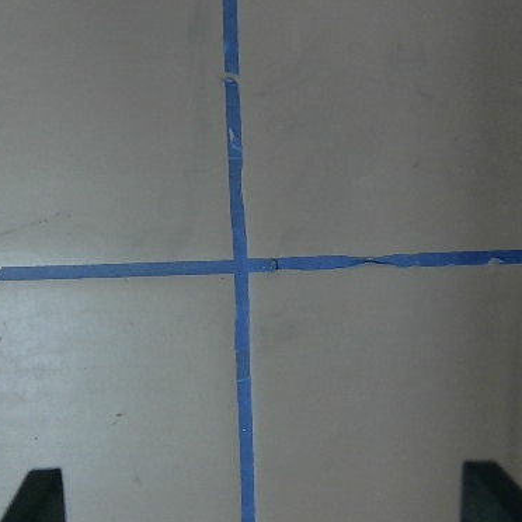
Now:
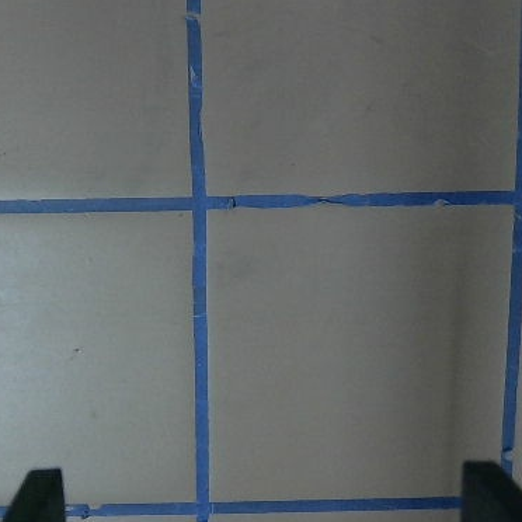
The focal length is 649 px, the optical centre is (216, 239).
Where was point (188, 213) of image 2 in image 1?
[230, 277]
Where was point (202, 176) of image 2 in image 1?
[244, 238]
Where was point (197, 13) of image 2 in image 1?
[234, 73]
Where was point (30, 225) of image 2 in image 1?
[71, 290]
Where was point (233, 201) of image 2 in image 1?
[276, 263]
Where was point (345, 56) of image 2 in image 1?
[391, 113]
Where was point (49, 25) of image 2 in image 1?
[87, 91]
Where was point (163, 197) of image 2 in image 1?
[204, 260]
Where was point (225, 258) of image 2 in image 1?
[268, 322]
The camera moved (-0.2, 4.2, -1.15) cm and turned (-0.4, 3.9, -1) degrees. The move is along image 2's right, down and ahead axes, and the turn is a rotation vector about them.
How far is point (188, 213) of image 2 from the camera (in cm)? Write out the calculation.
Same point in image 1: (230, 277)
Lens distortion: small
With the camera's turn undone = (230, 277) rotated by (0.4, -3.9, 1) degrees = (185, 272)
Shift in y = 272 - 213 = 59 px
Pixels from centre = 272 - 239 = 33 px
Depth = (focal length · move down - pixels from centre · move ahead) / shift = (649 · 4.2 - 33 · (-1.15)) / 59 = (2725.8 - (-37.95)) / 59 = 2763.75 / 59 = 46.8 cm
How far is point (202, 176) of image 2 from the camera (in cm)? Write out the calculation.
Same point in image 1: (244, 238)
Lens distortion: small
With the camera's turn undone = (244, 238) rotated by (0.4, -3.9, 1) degrees = (200, 234)
Shift in y = 234 - 176 = 58 px
Pixels from centre = 234 - 239 = -5 px
Depth = (focal length · move down - pixels from centre · move ahead) / shift = (649 · 4.2 - (-5) · (-1.15)) / 58 = (2725.8 - 5.75) / 58 = 2720.05 / 58 = 46.9 cm
